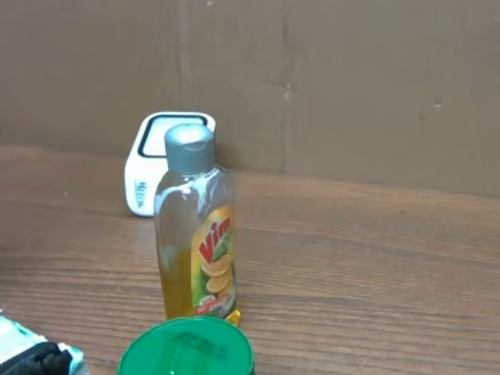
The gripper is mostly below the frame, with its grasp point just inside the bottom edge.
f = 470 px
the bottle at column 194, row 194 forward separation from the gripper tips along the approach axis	20.1cm
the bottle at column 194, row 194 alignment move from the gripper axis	left 7.8cm, then down 5.2cm
